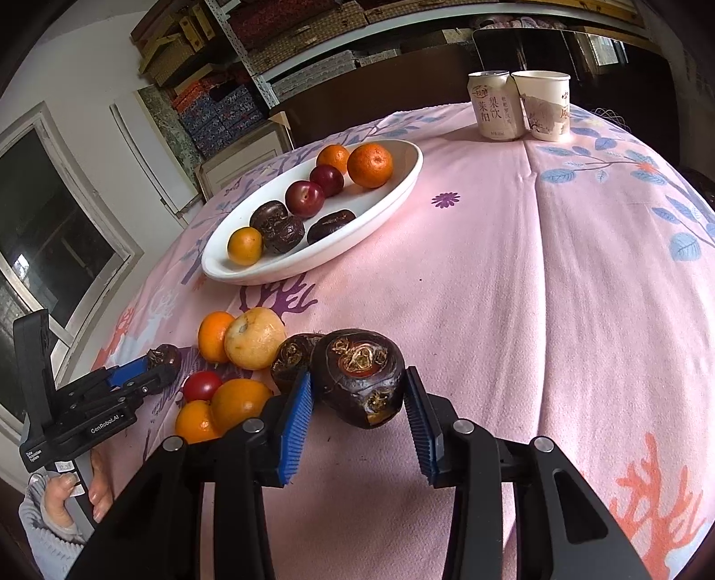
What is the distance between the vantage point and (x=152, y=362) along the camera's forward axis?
0.20 m

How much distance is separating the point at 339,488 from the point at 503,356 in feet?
0.33

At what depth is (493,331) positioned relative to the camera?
0.419ft

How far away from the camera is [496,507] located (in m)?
0.04

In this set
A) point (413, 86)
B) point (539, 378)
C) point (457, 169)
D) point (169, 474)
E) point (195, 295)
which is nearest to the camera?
point (169, 474)

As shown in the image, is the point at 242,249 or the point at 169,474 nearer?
the point at 169,474

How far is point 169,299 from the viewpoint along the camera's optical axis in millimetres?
335

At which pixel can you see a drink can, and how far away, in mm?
(493,105), 243 mm

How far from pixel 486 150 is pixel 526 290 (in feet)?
0.71

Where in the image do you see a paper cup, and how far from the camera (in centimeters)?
[544, 105], 20.1 centimeters

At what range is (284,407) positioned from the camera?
3.35 inches

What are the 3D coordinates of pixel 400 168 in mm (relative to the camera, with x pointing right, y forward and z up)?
(44, 265, 126)

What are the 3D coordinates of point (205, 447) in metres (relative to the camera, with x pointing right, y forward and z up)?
(-0.046, 0.065, -0.047)

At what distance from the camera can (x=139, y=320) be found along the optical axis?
1.088 feet

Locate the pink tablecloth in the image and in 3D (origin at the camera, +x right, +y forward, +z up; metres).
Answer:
[560,312], at (0.105, 0.116, -0.010)

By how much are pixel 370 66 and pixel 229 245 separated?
3.439ft

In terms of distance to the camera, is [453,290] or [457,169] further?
[457,169]

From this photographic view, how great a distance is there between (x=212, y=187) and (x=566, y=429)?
164.6 centimetres

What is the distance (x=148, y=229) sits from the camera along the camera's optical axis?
1.11 metres

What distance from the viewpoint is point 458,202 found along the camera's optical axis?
21.6cm
